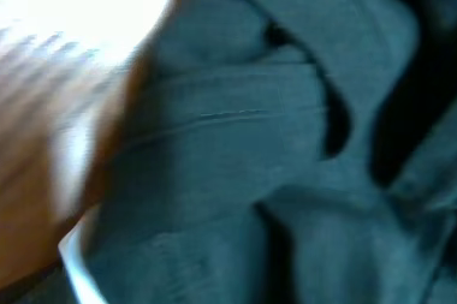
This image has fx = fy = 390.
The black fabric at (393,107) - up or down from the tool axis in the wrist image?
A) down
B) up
B) up
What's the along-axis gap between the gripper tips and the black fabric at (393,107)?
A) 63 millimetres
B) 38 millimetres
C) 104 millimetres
B) 38 millimetres
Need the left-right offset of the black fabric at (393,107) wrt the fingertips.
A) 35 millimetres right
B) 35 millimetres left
A) 35 millimetres right
